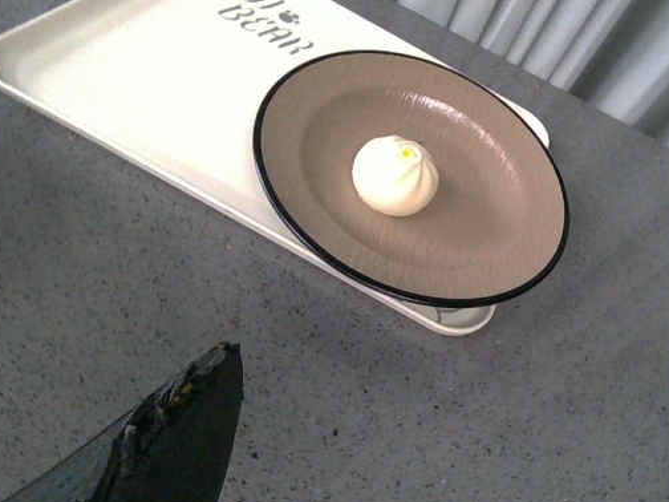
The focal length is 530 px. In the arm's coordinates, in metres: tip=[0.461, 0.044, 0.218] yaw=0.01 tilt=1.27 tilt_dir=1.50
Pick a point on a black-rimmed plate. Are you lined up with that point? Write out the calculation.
Black-rimmed plate: at (485, 235)
Going straight down, the gripper lands: below the picture
Offset right in the picture ≈ 0.093 m
Offset up in the picture ≈ 0.196 m
Picture right, in the arm's axes = (cos(yaw), sin(yaw)) = (cos(0.01), sin(0.01)) = (1.000, 0.010)
Picture up, in the arm's axes = (-sin(yaw), cos(yaw)) = (-0.010, 1.000)
Move = offset right * picture right + offset up * picture up = 0.093 * (1.000, 0.010) + 0.196 * (-0.010, 1.000) = (0.091, 0.197) m
Goal = tip + move = (0.461, 0.044) + (0.091, 0.197) = (0.552, 0.241) m
Length of the move = sqrt(0.091^2 + 0.197^2) = 0.217 m
Lined up (within 0.02 m)? 0.217 >= 0.02, so no
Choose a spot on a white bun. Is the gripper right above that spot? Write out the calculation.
White bun: at (394, 175)
Going straight down, the gripper lands: below the picture
Offset right in the picture ≈ 0.021 m
Offset up in the picture ≈ 0.203 m
Picture right, in the arm's axes = (cos(yaw), sin(yaw)) = (cos(0.01), sin(0.01)) = (1.000, 0.010)
Picture up, in the arm's axes = (-sin(yaw), cos(yaw)) = (-0.010, 1.000)
Move = offset right * picture right + offset up * picture up = 0.021 * (1.000, 0.010) + 0.203 * (-0.010, 1.000) = (0.019, 0.203) m
Goal = tip + move = (0.461, 0.044) + (0.019, 0.203) = (0.480, 0.247) m
Length of the move = sqrt(0.019^2 + 0.203^2) = 0.204 m
Lined up (within 0.02 m)? 0.204 >= 0.02, so no
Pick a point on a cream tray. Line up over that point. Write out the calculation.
Cream tray: at (128, 55)
Going straight down, the gripper lands: below the picture
Offset right in the picture ≈ -0.182 m
Offset up in the picture ≈ 0.318 m
Picture right, in the arm's axes = (cos(yaw), sin(yaw)) = (cos(0.01), sin(0.01)) = (1.000, 0.010)
Picture up, in the arm's axes = (-sin(yaw), cos(yaw)) = (-0.010, 1.000)
Move = offset right * picture right + offset up * picture up = -0.182 * (1.000, 0.010) + 0.318 * (-0.010, 1.000) = (-0.185, 0.316) m
Goal = tip + move = (0.461, 0.044) + (-0.185, 0.316) = (0.276, 0.360) m
Length of the move = sqrt((-0.185)^2 + 0.316^2) = 0.366 m
Already lined up (within 0.02 m)? 0.366 >= 0.02, so no
